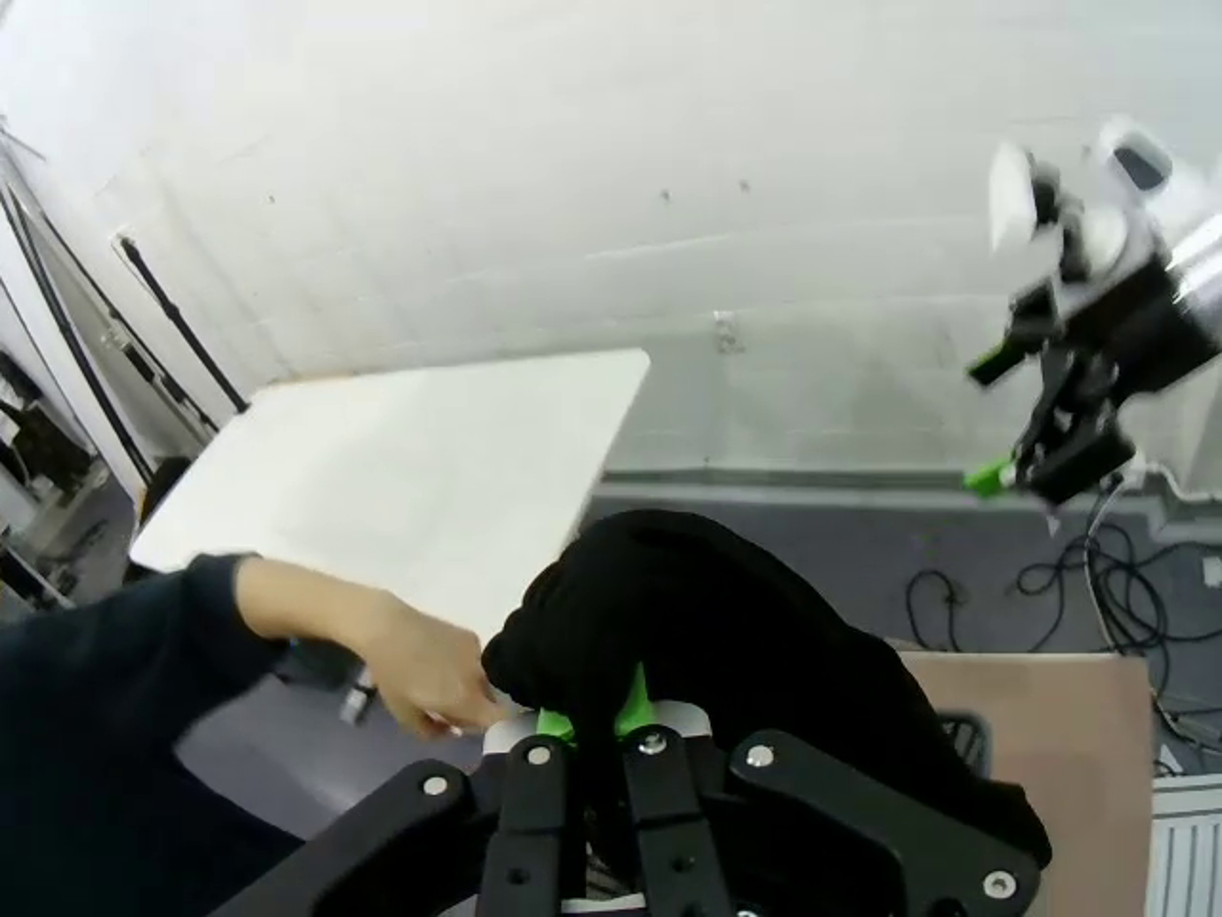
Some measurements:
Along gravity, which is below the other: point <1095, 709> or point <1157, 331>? point <1095, 709>
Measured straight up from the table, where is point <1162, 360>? about 39.4cm
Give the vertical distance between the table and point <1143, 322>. about 41.6cm
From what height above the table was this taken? about 61.5cm
